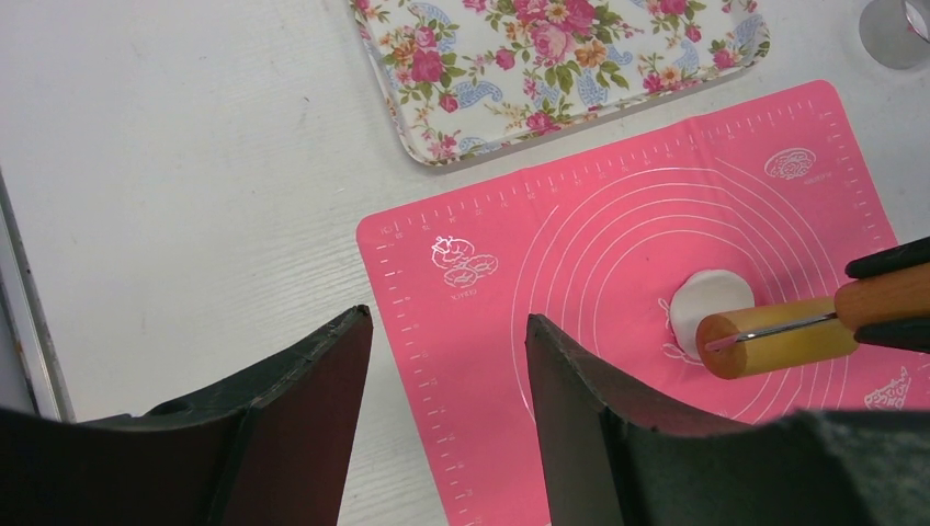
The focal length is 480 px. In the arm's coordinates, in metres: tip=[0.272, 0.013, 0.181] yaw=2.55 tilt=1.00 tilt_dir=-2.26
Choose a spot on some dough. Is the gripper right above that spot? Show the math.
Dough: pixel (715, 293)
Where the gripper would land: (420, 322)
Gap right in the image ≈ 0.217 m
Gap up in the image ≈ 0.022 m
Image right, in the arm's axes = (cos(yaw), sin(yaw)) = (cos(2.55), sin(2.55)) = (-0.830, 0.558)
Image up, in the arm's axes = (-sin(yaw), cos(yaw)) = (-0.558, -0.830)
Move = gap right × image right + gap up × image up = 0.217 × (-0.830, 0.558) + 0.022 × (-0.558, -0.830) = (-0.192, 0.103) m
New position = tip + move = (0.272, 0.013) + (-0.192, 0.103) = (0.080, 0.116) m
Length of the move = √((-0.192)² + 0.103²) = 0.218 m
Lined up (within 0.02 m)? 0.218 ≥ 0.02, so no
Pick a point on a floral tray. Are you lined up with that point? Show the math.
Floral tray: pixel (501, 70)
Where the gripper would land: (420, 322)
Gap right in the image ≈ 0.056 m
Gap up in the image ≈ 0.182 m
Image right, in the arm's axes = (cos(yaw), sin(yaw)) = (cos(2.55), sin(2.55)) = (-0.830, 0.558)
Image up, in the arm's axes = (-sin(yaw), cos(yaw)) = (-0.558, -0.830)
Move = gap right × image right + gap up × image up = 0.056 × (-0.830, 0.558) + 0.182 × (-0.558, -0.830) = (-0.148, -0.120) m
New position = tip + move = (0.272, 0.013) + (-0.148, -0.120) = (0.124, -0.107) m
Length of the move = √((-0.148)² + (-0.120)²) = 0.191 m
Lined up (within 0.02 m)? 0.191 ≥ 0.02, so no
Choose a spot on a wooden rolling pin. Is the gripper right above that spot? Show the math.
Wooden rolling pin: pixel (883, 298)
Where the gripper would land: (420, 322)
Gap right in the image ≈ 0.216 m
Gap up in the image ≈ 0.012 m
Image right, in the arm's axes = (cos(yaw), sin(yaw)) = (cos(2.55), sin(2.55)) = (-0.830, 0.558)
Image up, in the arm's axes = (-sin(yaw), cos(yaw)) = (-0.558, -0.830)
Move = gap right × image right + gap up × image up = 0.216 × (-0.830, 0.558) + 0.012 × (-0.558, -0.830) = (-0.186, 0.111) m
New position = tip + move = (0.272, 0.013) + (-0.186, 0.111) = (0.086, 0.124) m
Length of the move = √((-0.186)² + 0.111²) = 0.217 m
Lined up (within 0.02 m)? 0.217 ≥ 0.02, so no
